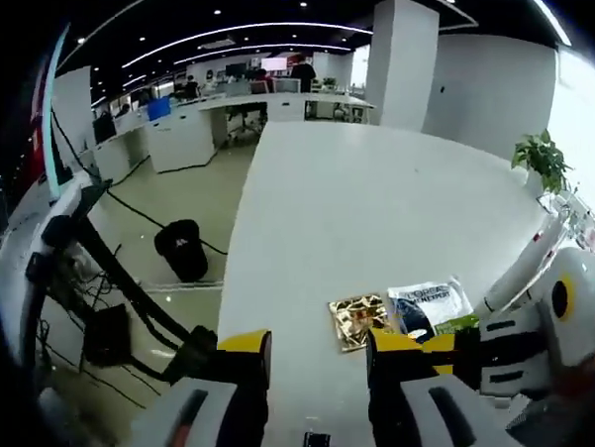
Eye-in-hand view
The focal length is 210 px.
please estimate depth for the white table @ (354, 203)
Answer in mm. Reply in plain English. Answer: It's about 379 mm away.
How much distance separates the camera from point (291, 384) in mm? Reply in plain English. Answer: It's roughly 155 mm from the lens.
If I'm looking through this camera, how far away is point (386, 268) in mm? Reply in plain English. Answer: Approximately 260 mm.
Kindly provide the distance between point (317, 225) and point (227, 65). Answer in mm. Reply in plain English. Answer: About 5272 mm apart.
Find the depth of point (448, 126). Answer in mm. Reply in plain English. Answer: About 2303 mm from the camera.
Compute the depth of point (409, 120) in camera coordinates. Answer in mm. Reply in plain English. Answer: About 2289 mm.
